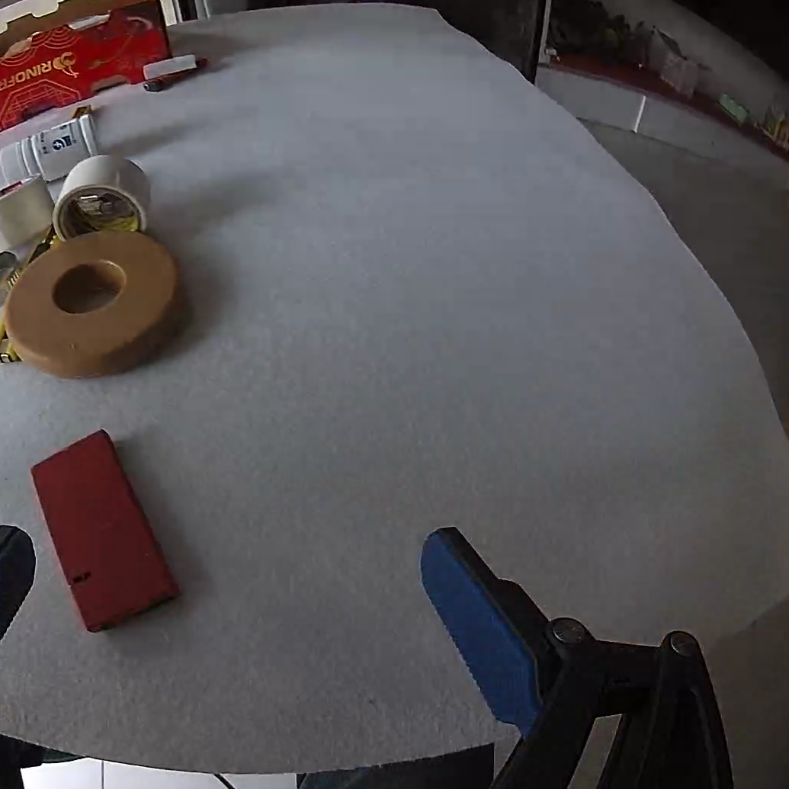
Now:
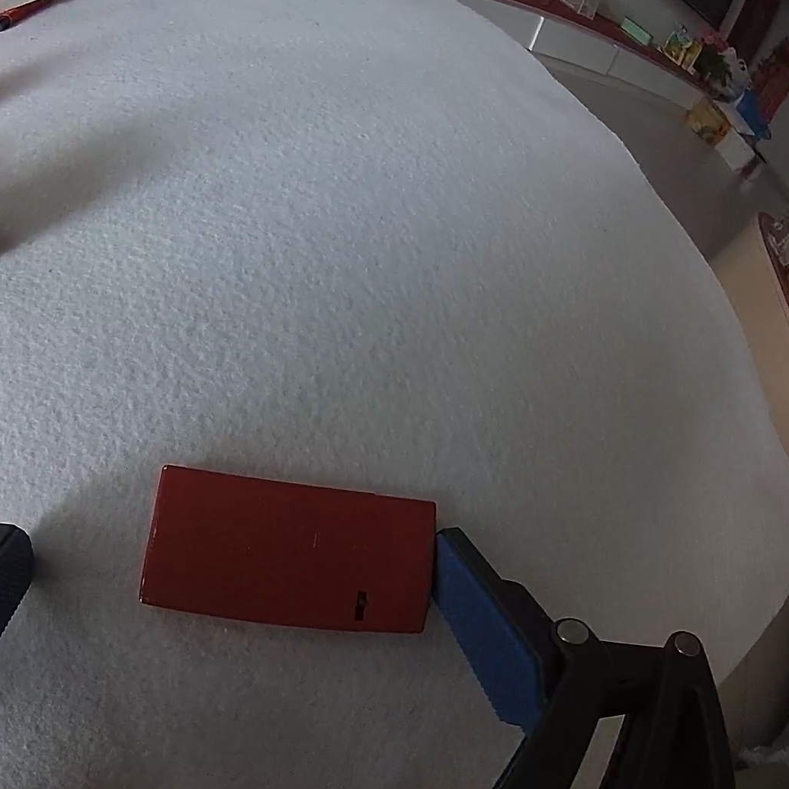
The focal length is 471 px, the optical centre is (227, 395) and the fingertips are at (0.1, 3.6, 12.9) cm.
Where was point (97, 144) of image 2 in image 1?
[232, 185]
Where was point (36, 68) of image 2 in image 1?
[184, 123]
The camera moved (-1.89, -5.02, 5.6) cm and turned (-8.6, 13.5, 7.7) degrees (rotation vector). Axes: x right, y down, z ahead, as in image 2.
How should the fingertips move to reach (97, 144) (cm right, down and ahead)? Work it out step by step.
Same point in image 1: (232, 185)
Lens distortion: too large to triangulate
Depth ≈ 16.6 cm
Right of the camera ≈ -5.2 cm
Down from the camera ≈ -10.1 cm
From the fingertips = (right, down, depth) - fingertips = (-5.2, -10.1, 16.6) - (0.1, 3.6, 12.9) = (-5.3, -13.7, 3.7) cm
If I closed now, would that point be between the fingertips? no
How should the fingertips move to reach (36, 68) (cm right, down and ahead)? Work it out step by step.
Same point in image 1: (184, 123)
Lens distortion: too large to triangulate
Depth ≈ 19.7 cm
Right of the camera ≈ -10.5 cm
Down from the camera ≈ -18.0 cm
From the fingertips = (right, down, depth) - fingertips = (-10.5, -18.0, 19.7) - (0.1, 3.6, 12.9) = (-10.6, -21.6, 6.8) cm
If I closed now, would that point be between the fingertips? no
